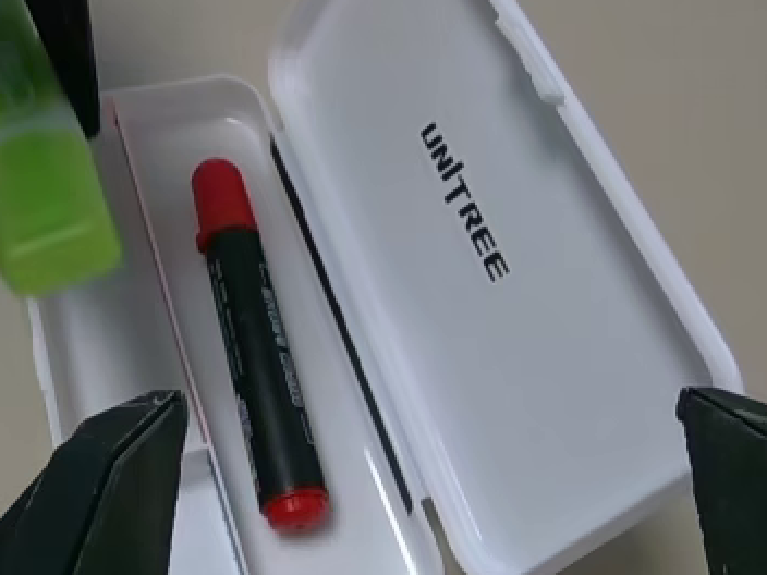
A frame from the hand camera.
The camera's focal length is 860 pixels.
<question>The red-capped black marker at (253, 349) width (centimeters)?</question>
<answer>Maybe 1.6 centimetres.</answer>
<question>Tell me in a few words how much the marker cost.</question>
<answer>Can't tell from the photo.</answer>
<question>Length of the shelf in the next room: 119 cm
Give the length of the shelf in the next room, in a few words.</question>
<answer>119 cm</answer>
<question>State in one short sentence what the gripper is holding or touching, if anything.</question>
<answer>The gripper doesn't appear to be holding or touching anything clearly, though a blurry green object is close to the camera at the upper left.</answer>
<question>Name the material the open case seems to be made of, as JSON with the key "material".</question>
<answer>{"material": "plastic"}</answer>
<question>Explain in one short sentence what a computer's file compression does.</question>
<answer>File compression reduces the amount of storage space a file takes up.</answer>
